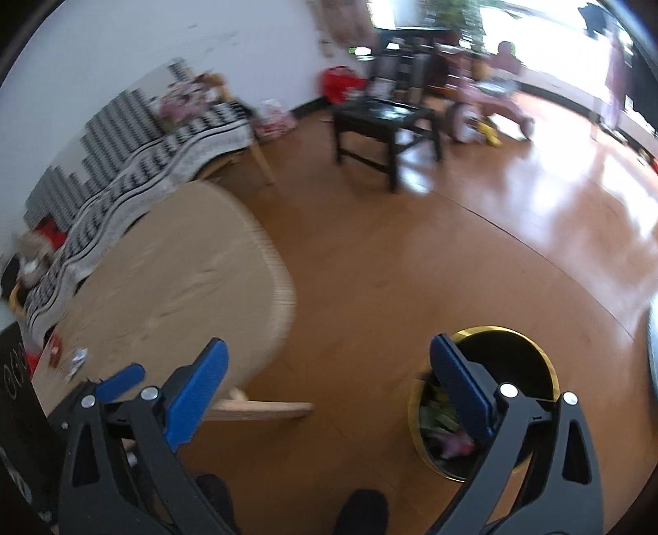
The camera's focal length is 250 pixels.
The camera sees the table near (x=172, y=288) at a depth of thirty centimetres.
Between the spot at pixel (x=475, y=125) and the spot at pixel (x=156, y=276), the greater distance from the camera belongs to the spot at pixel (x=475, y=125).
The offset in depth of the spot at pixel (x=414, y=269) relative to the spot at pixel (x=134, y=292) is forty-one centimetres.
Judging by eye, the spot at pixel (x=189, y=231) is thirty-seven centimetres from the camera.
